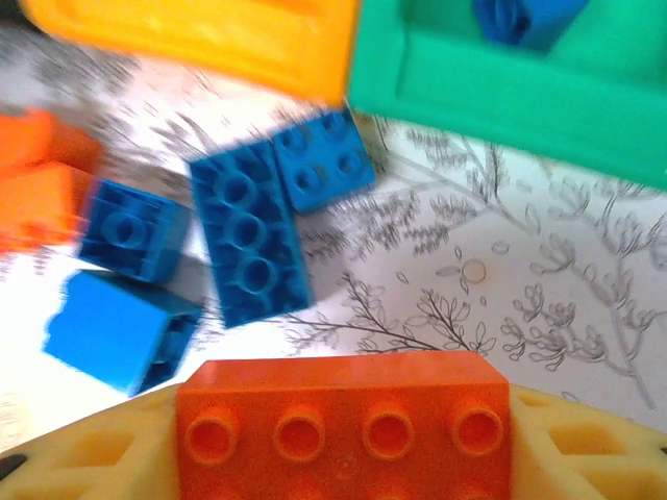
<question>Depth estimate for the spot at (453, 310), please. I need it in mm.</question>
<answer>It's 158 mm away.</answer>
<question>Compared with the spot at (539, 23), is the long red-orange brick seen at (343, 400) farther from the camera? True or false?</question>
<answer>false</answer>
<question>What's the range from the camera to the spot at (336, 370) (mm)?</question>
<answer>The depth is 73 mm.</answer>
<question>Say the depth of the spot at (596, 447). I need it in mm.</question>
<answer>I'd estimate 63 mm.</answer>
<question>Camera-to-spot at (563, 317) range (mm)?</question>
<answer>Estimated at 154 mm.</answer>
